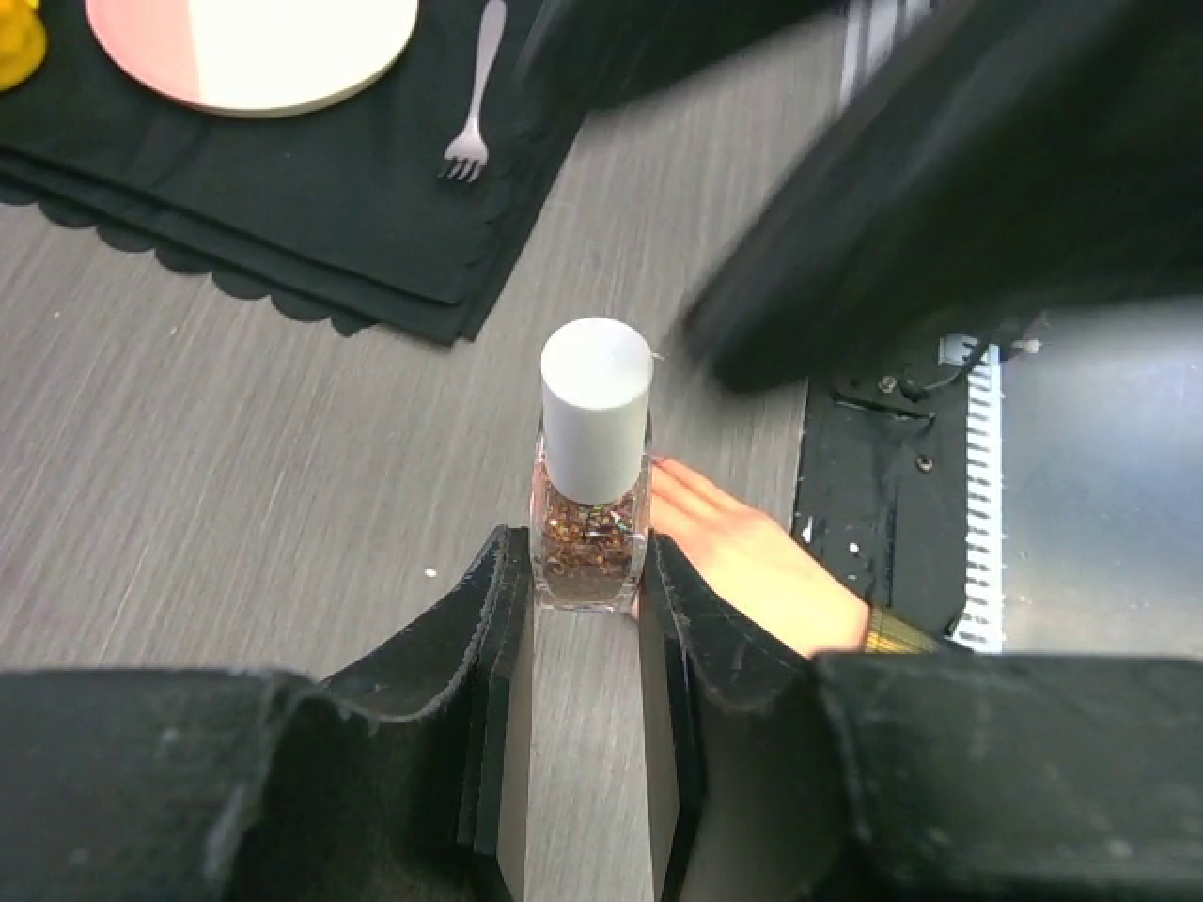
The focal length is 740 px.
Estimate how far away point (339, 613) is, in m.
0.374
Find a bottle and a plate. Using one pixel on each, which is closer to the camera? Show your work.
Bottle: pixel (591, 493), depth ≈ 11.4 cm
Plate: pixel (232, 57), depth ≈ 47.8 cm
Comparison: 11.4 < 47.8
Answer: bottle
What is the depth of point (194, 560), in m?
0.373
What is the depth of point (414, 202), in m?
0.461
